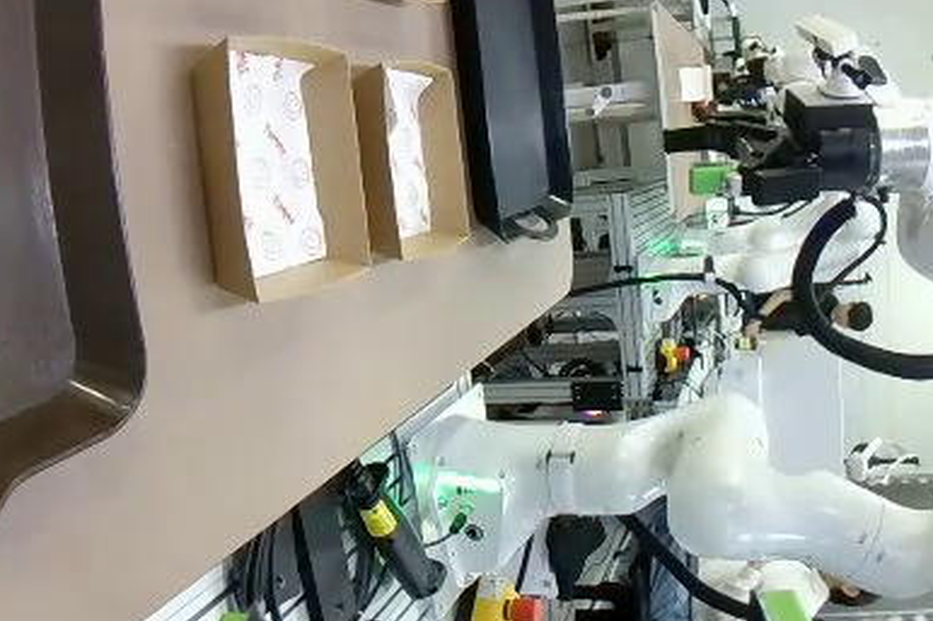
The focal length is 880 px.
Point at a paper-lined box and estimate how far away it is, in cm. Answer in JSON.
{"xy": [421, 170], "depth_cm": 71.4}
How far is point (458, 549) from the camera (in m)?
1.061
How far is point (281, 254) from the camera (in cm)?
51.9
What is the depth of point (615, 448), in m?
1.014
